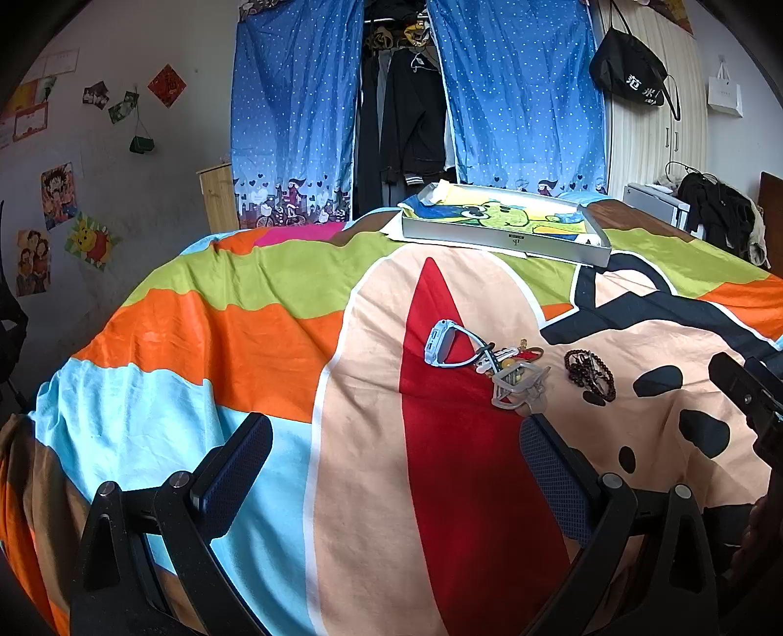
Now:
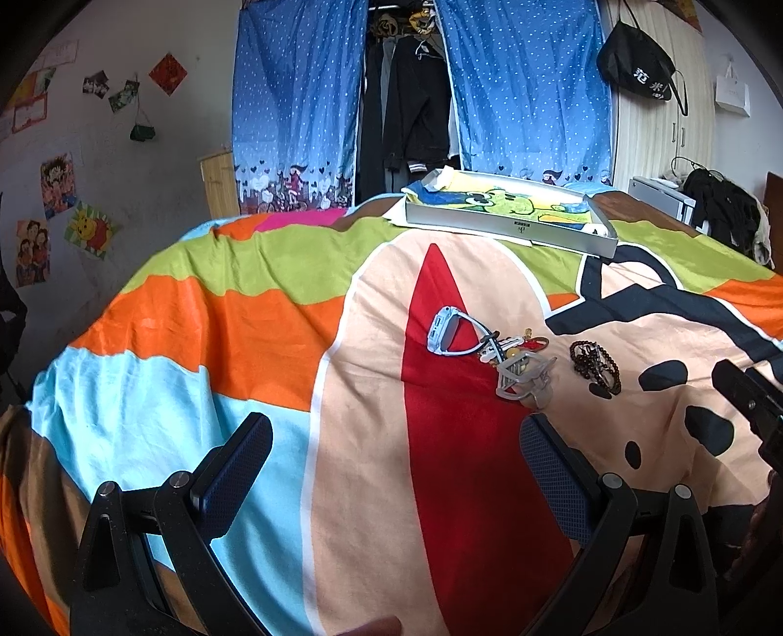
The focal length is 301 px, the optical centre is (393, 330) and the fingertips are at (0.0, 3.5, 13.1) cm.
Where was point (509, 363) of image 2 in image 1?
[504, 373]
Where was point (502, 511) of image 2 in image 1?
[499, 516]
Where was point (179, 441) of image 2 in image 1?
[184, 452]
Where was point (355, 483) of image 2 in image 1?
[355, 491]
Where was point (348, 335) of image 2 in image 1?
[347, 348]
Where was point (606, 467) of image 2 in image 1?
[604, 470]
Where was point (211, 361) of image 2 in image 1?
[214, 374]
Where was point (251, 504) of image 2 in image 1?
[256, 512]
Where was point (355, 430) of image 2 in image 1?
[355, 441]
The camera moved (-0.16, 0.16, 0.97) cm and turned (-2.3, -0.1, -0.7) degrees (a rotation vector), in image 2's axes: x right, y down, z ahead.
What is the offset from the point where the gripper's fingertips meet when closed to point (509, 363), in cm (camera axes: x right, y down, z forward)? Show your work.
Same point in image 1: (504, 373)
Lens distortion: small
Corrected for the turn = (504, 373) rotated by (2.3, 0.1, 0.7) degrees = (504, 362)
Disparity in x = 504 - 509 = -5 px, too small to triangulate
Estimated depth: about 28.4 cm
Right of the camera: about 11.6 cm
Down from the camera: about 3.3 cm
From the fingertips = (right, down, depth) - fingertips = (11.6, 3.3, 28.4) - (0.0, 3.5, 13.1) = (11.6, -0.2, 15.3) cm
Between the fingers? no
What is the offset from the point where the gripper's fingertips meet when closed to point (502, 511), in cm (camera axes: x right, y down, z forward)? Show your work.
Same point in image 1: (499, 516)
Lens distortion: too large to triangulate
Estimated depth: about 17.2 cm
Right of the camera: about 7.6 cm
Down from the camera: about 12.6 cm
From the fingertips = (right, down, depth) - fingertips = (7.6, 12.6, 17.2) - (0.0, 3.5, 13.1) = (7.6, 9.1, 4.1) cm
Between the fingers? no
